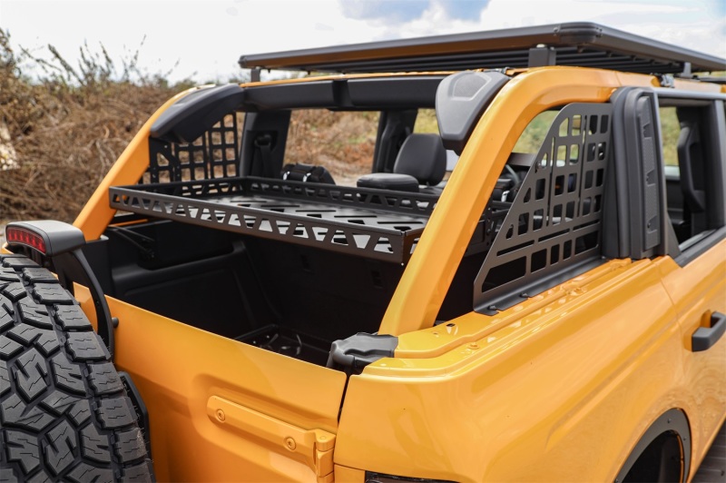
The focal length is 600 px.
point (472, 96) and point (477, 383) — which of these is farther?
point (472, 96)

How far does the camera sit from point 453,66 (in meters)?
3.13

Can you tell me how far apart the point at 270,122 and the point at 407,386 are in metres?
2.34

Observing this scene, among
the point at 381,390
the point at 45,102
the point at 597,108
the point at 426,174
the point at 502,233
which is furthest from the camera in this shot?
the point at 45,102

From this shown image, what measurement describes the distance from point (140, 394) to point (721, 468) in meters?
2.85

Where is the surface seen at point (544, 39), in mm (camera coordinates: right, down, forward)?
(611, -682, 2033)

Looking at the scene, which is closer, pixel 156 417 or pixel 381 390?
pixel 381 390

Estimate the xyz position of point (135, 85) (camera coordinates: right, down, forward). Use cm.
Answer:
(-343, -234, 907)

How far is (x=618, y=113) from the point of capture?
2.04 meters

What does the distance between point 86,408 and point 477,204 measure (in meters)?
1.05

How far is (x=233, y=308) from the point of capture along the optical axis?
283 cm

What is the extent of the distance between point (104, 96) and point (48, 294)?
8.15 m

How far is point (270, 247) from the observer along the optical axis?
2.83 m

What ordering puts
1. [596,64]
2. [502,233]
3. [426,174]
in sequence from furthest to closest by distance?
1. [426,174]
2. [596,64]
3. [502,233]

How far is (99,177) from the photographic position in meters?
8.13

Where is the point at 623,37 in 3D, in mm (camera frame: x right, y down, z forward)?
(944, -737, 2178)

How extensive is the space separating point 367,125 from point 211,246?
1358 cm

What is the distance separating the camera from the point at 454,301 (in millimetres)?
2271

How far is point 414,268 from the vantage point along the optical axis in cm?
149

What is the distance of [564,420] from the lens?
1452 millimetres

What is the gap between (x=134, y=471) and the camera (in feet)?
4.38

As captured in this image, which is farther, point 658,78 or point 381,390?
point 658,78

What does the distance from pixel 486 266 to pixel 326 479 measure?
2.22ft
